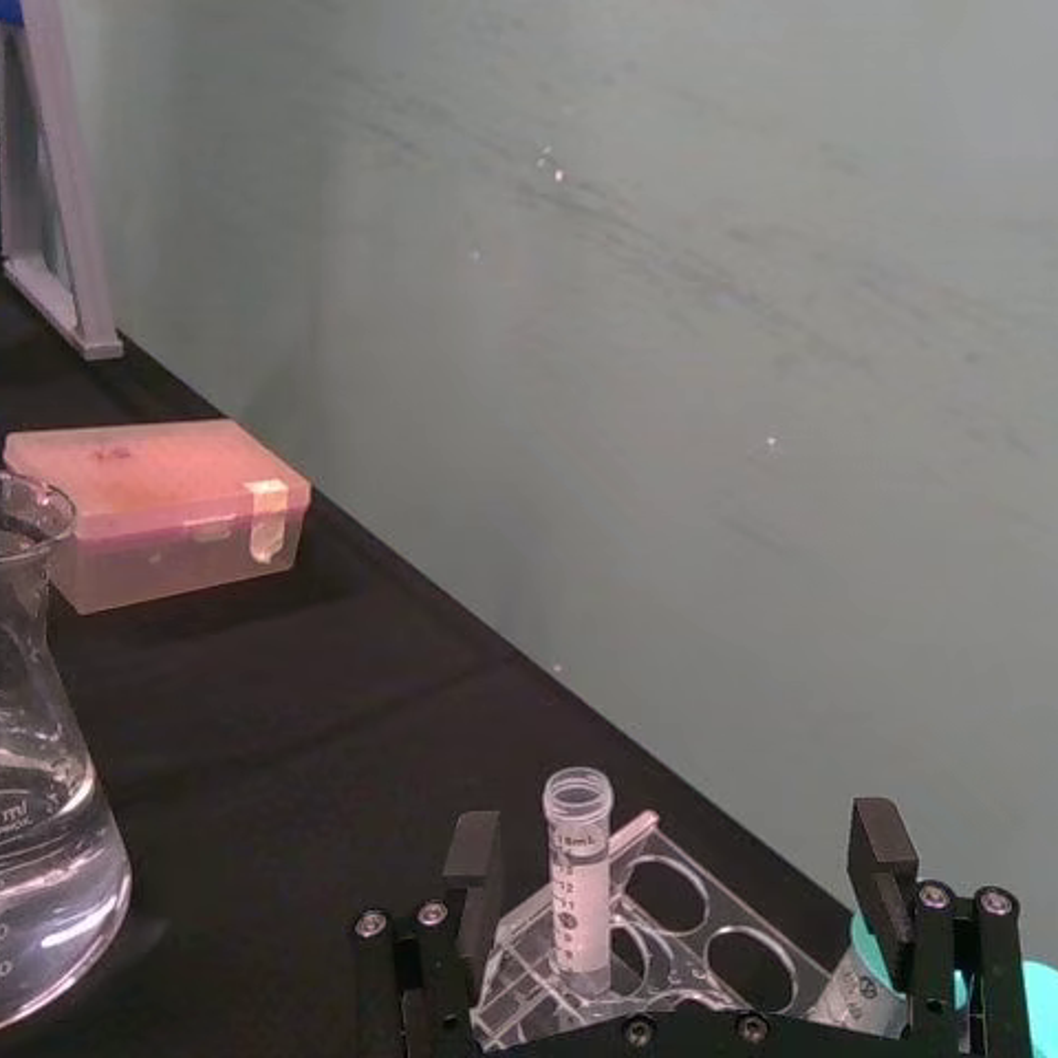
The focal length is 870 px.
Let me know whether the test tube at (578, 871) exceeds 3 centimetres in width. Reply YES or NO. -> NO
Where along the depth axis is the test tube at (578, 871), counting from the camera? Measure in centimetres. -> 23.5
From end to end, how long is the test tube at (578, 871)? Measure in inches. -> 2.4
